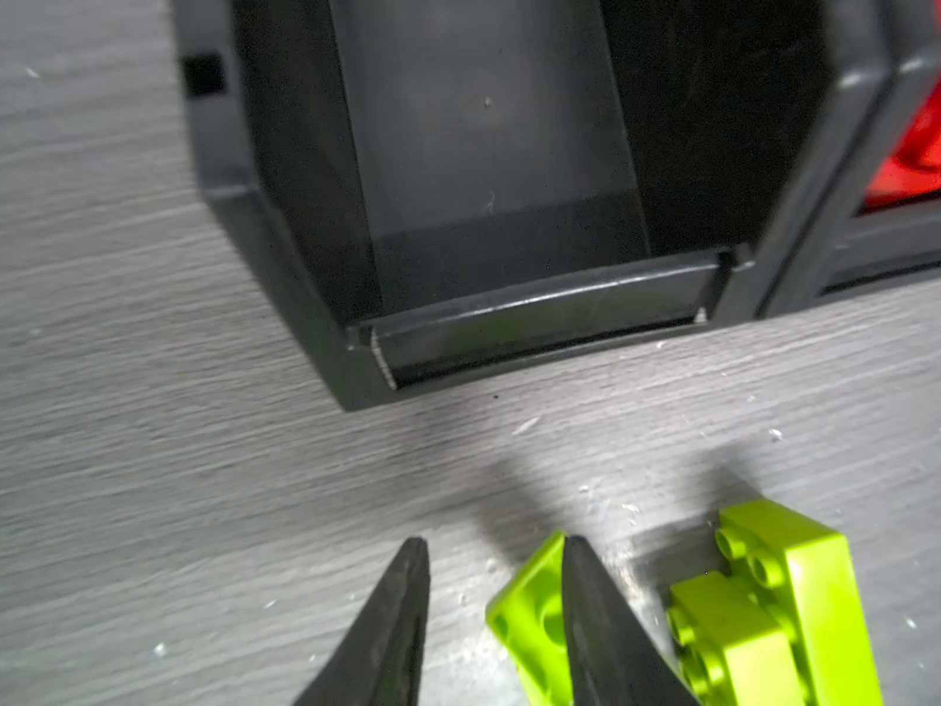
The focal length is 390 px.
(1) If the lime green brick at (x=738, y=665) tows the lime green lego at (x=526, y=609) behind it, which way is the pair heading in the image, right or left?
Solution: right
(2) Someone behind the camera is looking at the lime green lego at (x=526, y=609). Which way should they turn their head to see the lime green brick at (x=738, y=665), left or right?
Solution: right
